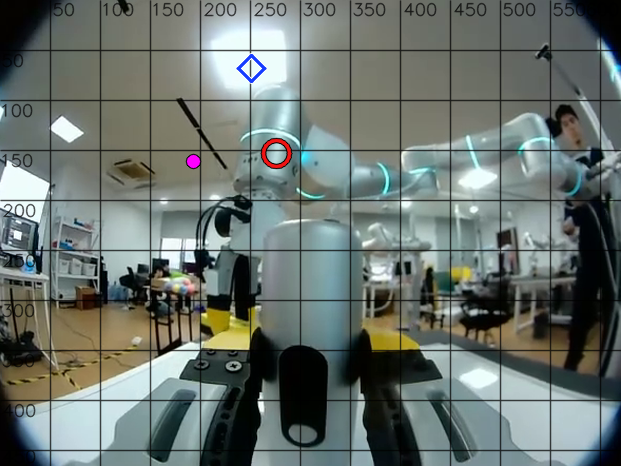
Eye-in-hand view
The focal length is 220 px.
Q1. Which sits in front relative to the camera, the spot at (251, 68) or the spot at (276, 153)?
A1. the spot at (276, 153)

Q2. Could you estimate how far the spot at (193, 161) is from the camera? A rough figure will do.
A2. 311 cm

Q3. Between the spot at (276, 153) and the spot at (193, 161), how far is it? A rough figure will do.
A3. 352 cm

